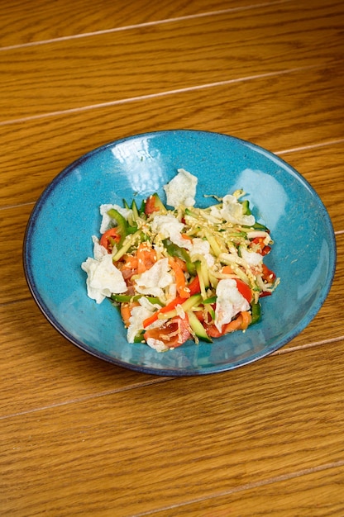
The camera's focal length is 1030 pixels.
Tell me the width of the blue ceramic plate at x=145, y=177 in the real world.
(A) 26.5 centimetres
(B) 15.2 centimetres
A
